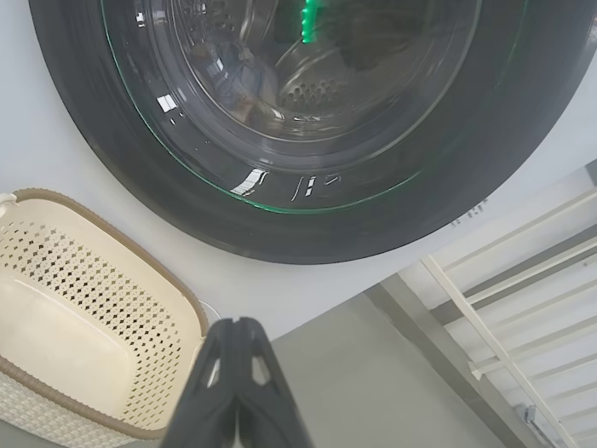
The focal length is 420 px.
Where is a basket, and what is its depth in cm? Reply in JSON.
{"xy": [64, 326], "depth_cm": 52.7}
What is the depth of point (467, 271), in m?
1.487
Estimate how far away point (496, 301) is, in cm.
156.1
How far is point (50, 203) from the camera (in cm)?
45.3
